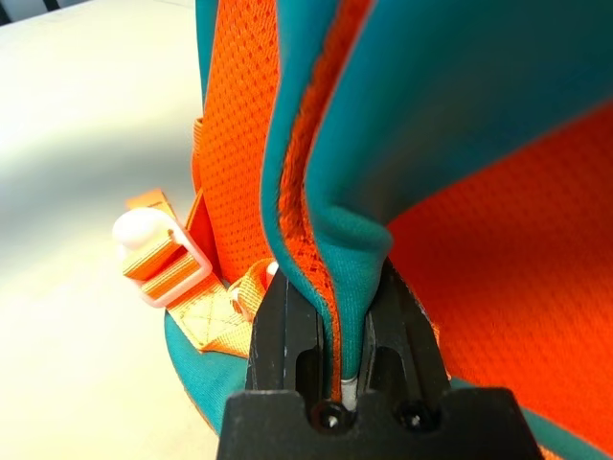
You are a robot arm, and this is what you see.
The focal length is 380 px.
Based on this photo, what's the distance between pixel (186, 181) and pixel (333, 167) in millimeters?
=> 258mm
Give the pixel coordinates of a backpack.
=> (336, 172)
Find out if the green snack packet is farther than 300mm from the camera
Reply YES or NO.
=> Green snack packet not visible
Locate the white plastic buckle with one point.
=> (142, 228)
